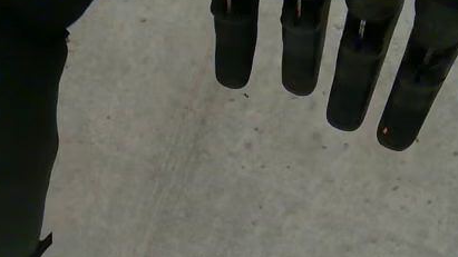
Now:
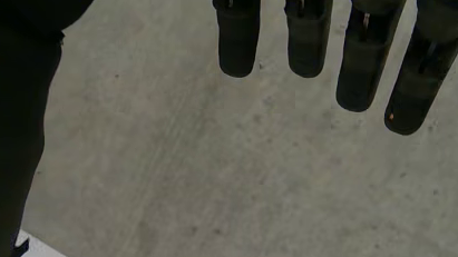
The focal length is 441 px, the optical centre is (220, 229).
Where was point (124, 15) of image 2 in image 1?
[110, 59]
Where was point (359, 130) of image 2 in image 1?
[348, 149]
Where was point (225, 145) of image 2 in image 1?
[220, 174]
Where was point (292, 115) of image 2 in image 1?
[282, 139]
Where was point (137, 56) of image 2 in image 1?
[127, 97]
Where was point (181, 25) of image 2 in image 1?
[166, 63]
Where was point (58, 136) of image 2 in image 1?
[56, 180]
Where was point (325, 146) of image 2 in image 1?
[318, 166]
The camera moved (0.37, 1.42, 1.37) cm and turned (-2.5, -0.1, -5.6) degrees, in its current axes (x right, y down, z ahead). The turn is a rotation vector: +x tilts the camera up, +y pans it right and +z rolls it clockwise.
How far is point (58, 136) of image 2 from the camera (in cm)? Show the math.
Same point in image 1: (56, 180)
Lens distortion: small
Corrected for the turn = (56, 180) rotated by (2.5, 0.1, 5.6) degrees = (62, 145)
Shift in y = 145 - 136 = 9 px, too small to triangulate
Estimated depth: about 76.2 cm
